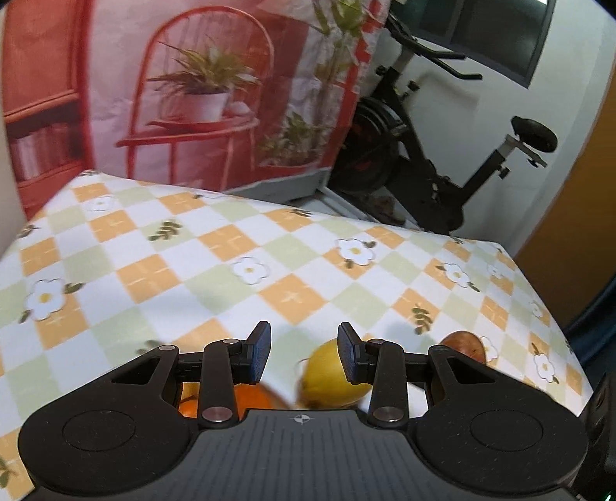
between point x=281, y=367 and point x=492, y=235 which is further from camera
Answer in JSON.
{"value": "point x=492, y=235"}
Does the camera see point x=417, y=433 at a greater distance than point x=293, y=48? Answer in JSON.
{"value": false}
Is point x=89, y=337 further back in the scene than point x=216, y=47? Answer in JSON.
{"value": false}
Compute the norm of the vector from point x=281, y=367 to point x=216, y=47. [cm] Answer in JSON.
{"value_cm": 72.8}
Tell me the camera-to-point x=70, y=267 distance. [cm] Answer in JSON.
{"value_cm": 24.1}
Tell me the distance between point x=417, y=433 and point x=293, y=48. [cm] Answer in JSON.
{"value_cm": 95.9}
